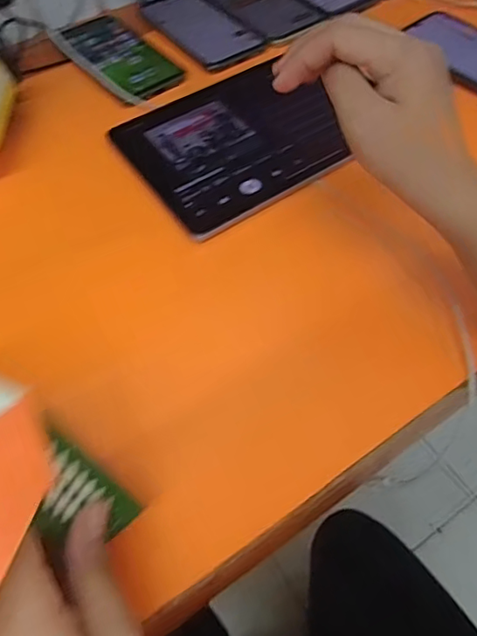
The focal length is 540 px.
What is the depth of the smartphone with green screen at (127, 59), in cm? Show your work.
Edges: (54, 34), (184, 79)
Physical span ≈ 15.0 cm
Span in the image = √((184 − 54)² + (79 − 34)²) = 138 px
Depth = focal length × physical span ÷ span in the image = 540 × 15.0 ÷ 138 = 58.7 cm
